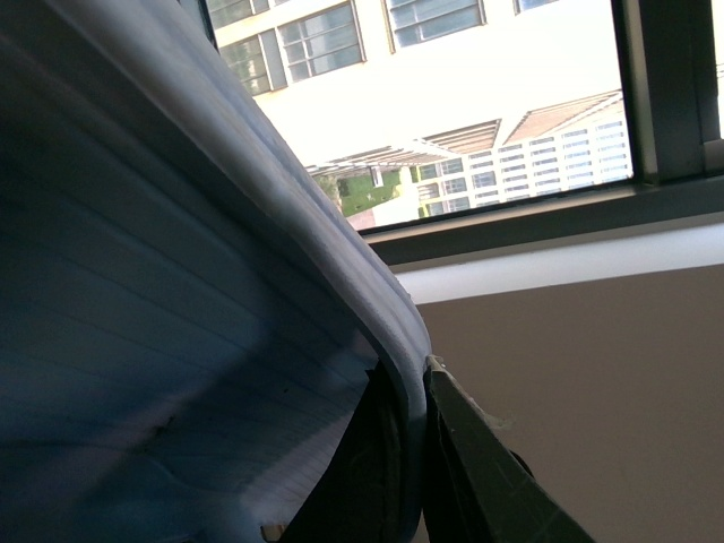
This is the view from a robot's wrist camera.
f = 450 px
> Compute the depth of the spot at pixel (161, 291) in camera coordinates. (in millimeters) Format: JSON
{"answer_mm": 80}
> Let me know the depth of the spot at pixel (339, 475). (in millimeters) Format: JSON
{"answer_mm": 65}
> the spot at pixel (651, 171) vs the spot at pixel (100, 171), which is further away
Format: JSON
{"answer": "spot at pixel (651, 171)"}
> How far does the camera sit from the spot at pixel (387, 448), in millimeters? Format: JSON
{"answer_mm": 70}
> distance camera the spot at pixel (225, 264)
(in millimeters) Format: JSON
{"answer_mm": 79}
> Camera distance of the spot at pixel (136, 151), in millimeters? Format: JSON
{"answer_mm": 65}
